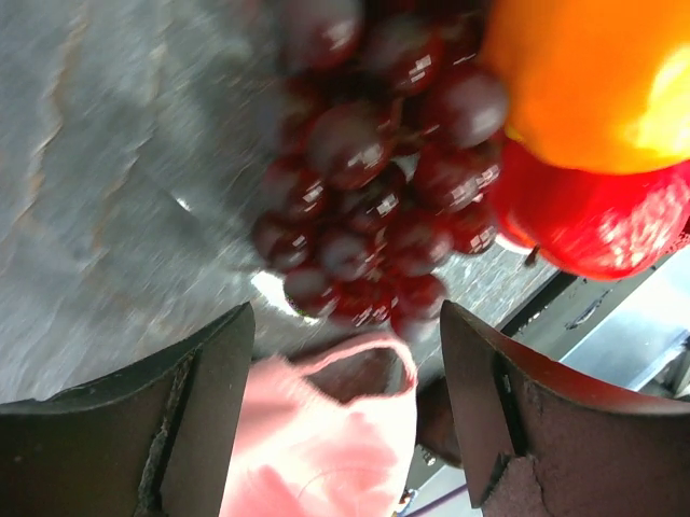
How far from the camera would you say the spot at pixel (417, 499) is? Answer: approx. 0.430 m
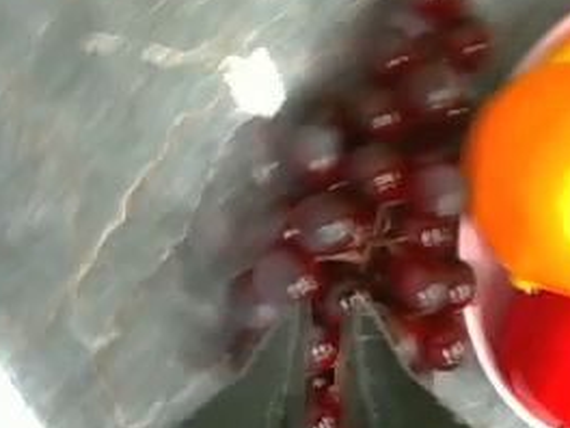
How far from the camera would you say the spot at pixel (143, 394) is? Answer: approx. 0.306 m
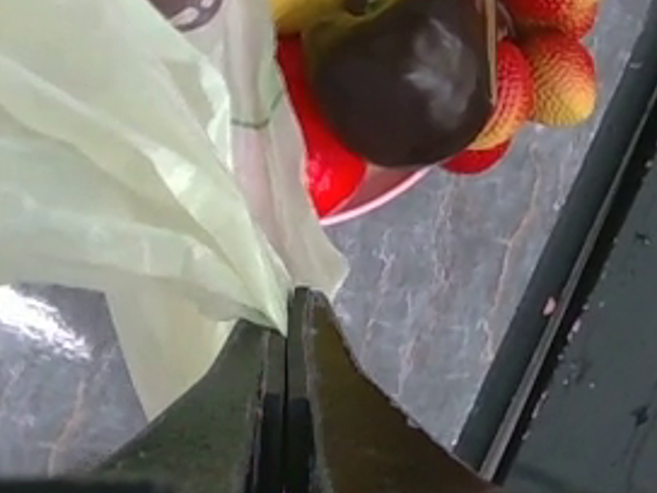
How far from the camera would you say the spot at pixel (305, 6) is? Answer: approx. 0.332 m
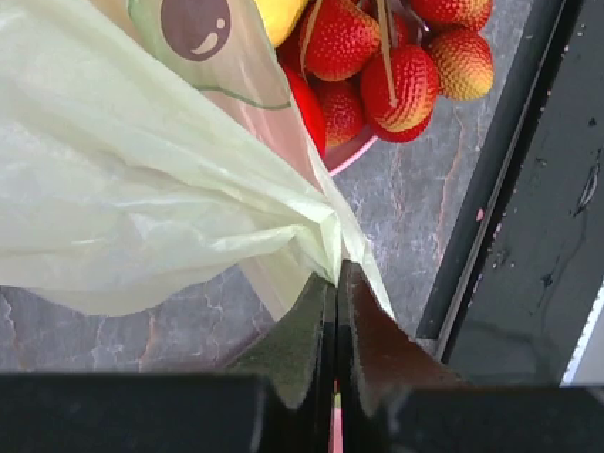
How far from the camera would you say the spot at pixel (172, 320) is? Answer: approx. 0.351 m
